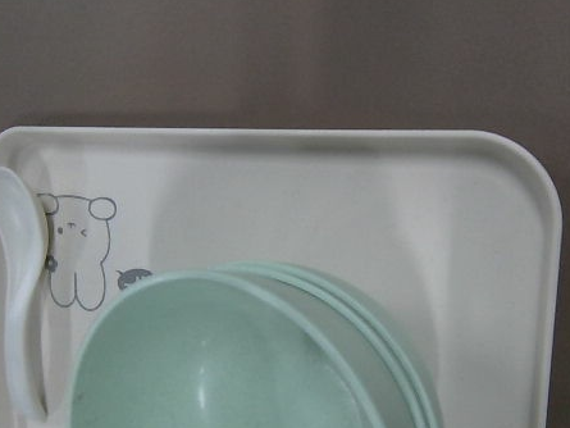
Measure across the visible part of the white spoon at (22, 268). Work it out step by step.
True size ≈ 14.0 cm
Endpoints: (13, 172), (38, 419)
Size in pixels = sqrt((38 - 13)^2 + (419 - 172)^2) = 248 px
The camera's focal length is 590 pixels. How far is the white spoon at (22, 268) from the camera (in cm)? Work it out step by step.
Depth = focal length * true size / size in pixels = 590 * 14.0 / 248 = 33.3 cm
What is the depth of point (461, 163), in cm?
23.0
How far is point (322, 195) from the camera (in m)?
0.256
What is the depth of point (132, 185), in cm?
30.0
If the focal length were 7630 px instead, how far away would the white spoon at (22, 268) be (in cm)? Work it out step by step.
Depth = focal length * true size / size in pixels = 7630 * 14.0 / 248 = 430.7 cm
